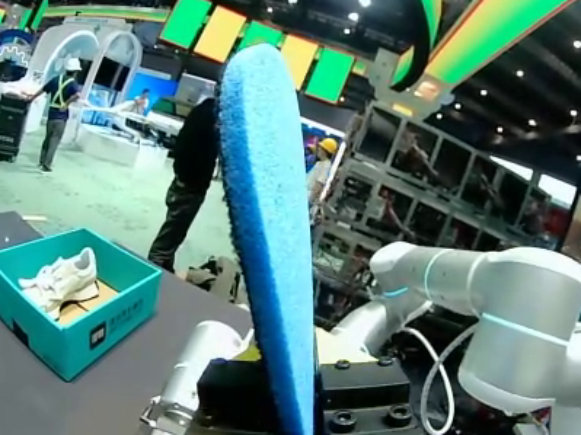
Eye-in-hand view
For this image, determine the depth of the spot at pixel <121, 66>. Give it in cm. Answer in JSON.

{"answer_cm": 449.7}

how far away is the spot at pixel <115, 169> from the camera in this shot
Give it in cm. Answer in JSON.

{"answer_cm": 437.3}

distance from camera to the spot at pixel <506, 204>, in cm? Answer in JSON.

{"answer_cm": 199.7}

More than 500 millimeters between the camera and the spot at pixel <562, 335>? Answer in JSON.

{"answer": false}

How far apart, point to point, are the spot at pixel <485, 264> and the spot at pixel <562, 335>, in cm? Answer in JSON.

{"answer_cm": 13.6}

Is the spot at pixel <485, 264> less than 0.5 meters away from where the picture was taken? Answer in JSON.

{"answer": true}

